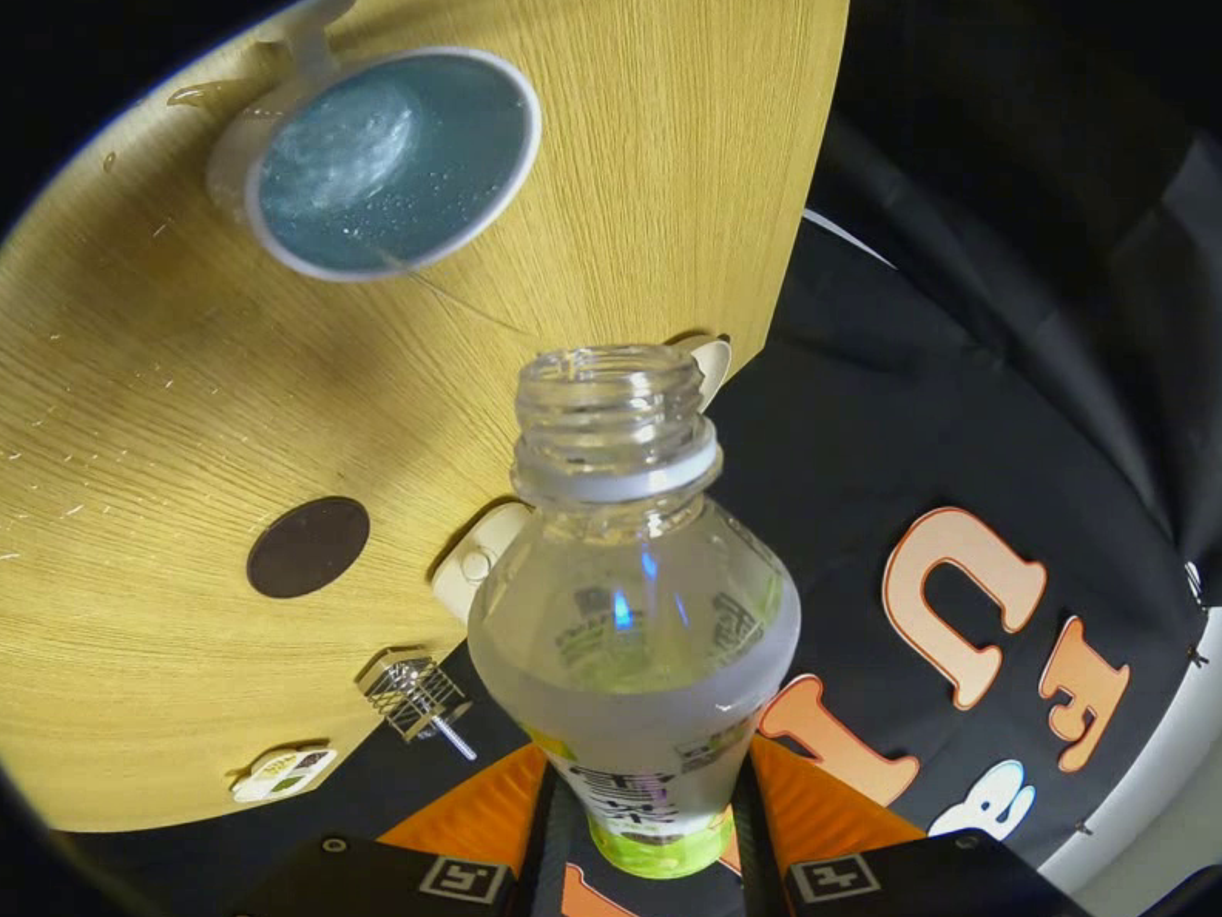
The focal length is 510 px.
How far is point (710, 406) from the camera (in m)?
0.788
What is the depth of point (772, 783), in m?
0.108
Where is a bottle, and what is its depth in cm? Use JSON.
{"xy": [638, 601], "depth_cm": 7.5}
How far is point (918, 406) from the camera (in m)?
0.795
